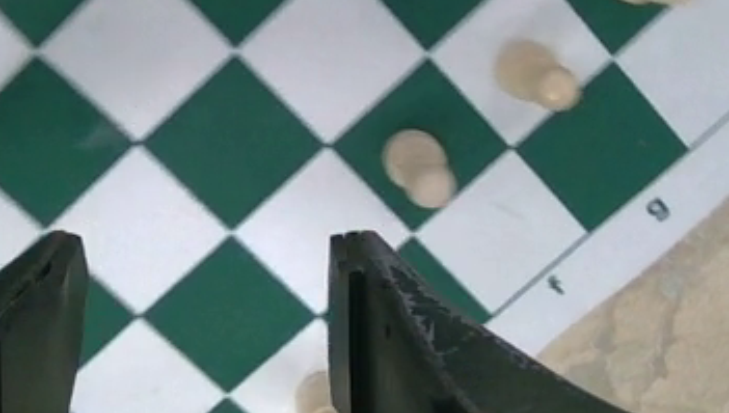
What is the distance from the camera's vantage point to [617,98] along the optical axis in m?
0.26

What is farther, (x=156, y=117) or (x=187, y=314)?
(x=187, y=314)

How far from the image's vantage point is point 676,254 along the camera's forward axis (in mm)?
280

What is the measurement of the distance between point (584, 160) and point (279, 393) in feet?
0.37

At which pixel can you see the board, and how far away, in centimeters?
(142,38), 22.7 centimeters

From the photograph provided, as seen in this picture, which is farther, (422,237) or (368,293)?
(422,237)

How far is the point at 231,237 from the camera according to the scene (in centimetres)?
25.3

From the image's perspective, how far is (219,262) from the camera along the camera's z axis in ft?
0.84

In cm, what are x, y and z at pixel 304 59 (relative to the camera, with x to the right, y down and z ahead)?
(-1.6, -4.0, 23.7)

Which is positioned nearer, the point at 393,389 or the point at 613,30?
the point at 393,389

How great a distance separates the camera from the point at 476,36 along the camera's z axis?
24.3 cm

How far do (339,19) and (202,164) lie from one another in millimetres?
55

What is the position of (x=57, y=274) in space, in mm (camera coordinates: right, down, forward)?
(-42, 9, 119)

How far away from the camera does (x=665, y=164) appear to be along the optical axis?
266 millimetres

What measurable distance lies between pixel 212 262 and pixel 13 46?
81 millimetres

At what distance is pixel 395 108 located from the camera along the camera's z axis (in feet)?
0.81

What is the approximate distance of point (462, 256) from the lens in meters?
0.27

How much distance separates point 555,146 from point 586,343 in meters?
0.07
